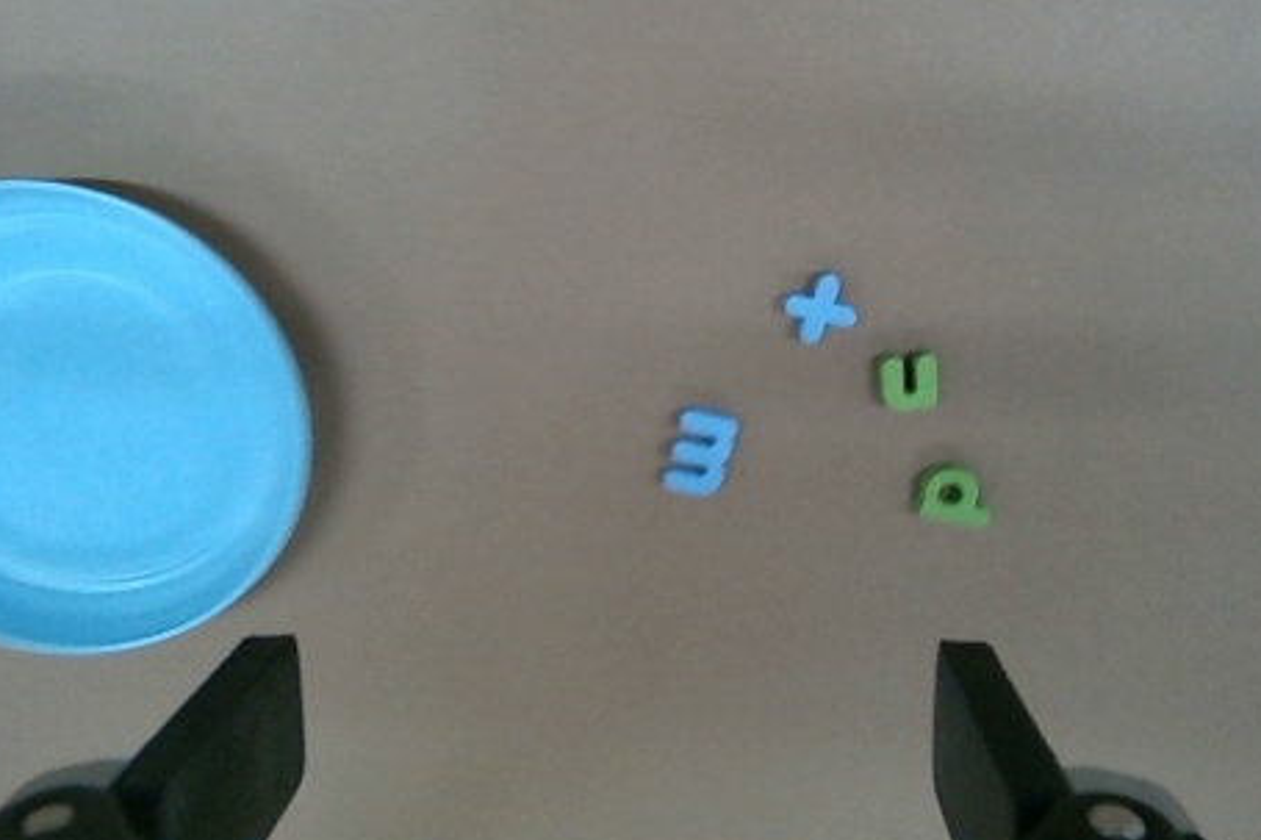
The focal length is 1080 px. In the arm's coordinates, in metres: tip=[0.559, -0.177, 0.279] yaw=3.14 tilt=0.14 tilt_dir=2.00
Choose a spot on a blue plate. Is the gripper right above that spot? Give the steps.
Blue plate: pixel (51, 428)
Spot straight below the gripper: (620, 299)
Offset right in the image ≈ -0.237 m
Offset up in the image ≈ -0.046 m
Image right, in the arm's axes = (cos(yaw), sin(yaw)) = (cos(3.14), sin(3.14)) = (-1.000, 0.002)
Image up, in the arm's axes = (-sin(yaw), cos(yaw)) = (-0.002, -1.000)
Move = offset right × image right + offset up × image up = -0.237 × (-1.000, 0.002) + (-0.046) × (-0.002, -1.000) = (0.237, 0.046) m
Target = tip + move = (0.559, -0.177) + (0.237, 0.046) = (0.796, -0.131) m
Distance to move = √(0.237² + 0.046²) = 0.241 m
Lined up (within 0.02 m)? 0.241 ≥ 0.02, so no
